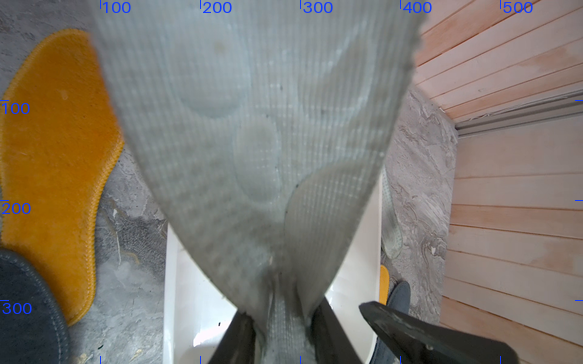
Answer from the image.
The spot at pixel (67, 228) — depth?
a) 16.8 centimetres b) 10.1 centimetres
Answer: a) 16.8 centimetres
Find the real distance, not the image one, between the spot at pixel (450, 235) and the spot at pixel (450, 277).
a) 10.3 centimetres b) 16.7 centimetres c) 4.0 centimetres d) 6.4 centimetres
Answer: a) 10.3 centimetres
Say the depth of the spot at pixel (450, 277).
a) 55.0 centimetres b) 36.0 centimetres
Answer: a) 55.0 centimetres
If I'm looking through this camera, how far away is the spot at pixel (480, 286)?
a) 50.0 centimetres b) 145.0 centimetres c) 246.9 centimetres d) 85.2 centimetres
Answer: a) 50.0 centimetres
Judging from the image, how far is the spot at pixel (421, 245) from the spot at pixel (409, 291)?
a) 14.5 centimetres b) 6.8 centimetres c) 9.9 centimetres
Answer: c) 9.9 centimetres
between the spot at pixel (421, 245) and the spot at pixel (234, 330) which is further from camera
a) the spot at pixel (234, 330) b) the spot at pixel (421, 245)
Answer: b) the spot at pixel (421, 245)
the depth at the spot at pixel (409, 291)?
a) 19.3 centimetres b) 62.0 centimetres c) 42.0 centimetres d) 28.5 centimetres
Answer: c) 42.0 centimetres
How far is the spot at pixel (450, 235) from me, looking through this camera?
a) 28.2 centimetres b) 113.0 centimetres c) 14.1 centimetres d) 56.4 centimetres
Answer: d) 56.4 centimetres
